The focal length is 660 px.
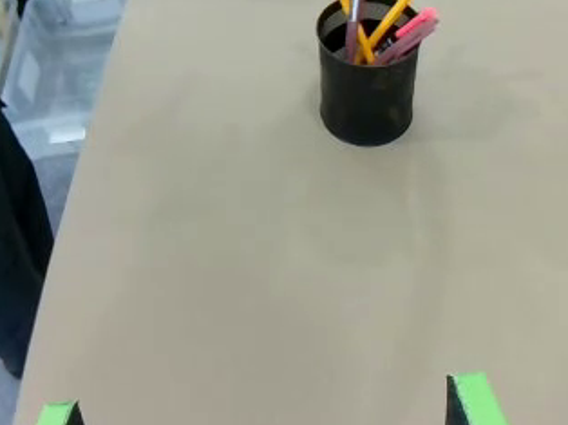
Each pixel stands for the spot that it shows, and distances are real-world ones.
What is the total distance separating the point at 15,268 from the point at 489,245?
72.1cm

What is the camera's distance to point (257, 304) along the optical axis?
48.9cm

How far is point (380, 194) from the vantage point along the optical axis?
1.740ft

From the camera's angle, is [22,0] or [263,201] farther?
[22,0]

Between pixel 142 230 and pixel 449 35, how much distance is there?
0.35 meters

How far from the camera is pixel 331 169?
546 mm

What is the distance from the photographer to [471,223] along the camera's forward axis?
51.2 cm

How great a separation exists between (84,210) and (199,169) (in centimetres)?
10.6

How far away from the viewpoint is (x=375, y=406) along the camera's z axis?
44.4 cm

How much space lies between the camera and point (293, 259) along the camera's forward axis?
1.663 feet

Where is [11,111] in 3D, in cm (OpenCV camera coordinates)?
(-74.1, -27.9, 167.6)

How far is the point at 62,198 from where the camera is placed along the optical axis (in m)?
1.66

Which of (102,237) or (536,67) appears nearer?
(102,237)

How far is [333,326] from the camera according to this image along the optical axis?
1.561 ft

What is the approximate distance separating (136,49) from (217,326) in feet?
1.01

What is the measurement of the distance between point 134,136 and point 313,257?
20.2 cm

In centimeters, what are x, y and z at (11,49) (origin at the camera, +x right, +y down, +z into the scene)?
(-81.4, -49.2, 181.8)

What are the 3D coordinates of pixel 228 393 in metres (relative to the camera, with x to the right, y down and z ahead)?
(-0.039, 0.129, 0.455)

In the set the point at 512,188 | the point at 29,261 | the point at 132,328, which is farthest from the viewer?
the point at 29,261

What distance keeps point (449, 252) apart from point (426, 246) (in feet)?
0.06

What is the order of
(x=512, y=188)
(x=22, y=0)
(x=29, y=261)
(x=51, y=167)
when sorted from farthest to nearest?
(x=22, y=0)
(x=51, y=167)
(x=29, y=261)
(x=512, y=188)

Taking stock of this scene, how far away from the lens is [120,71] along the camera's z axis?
2.044 ft

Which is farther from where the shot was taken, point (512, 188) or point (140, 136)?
point (140, 136)
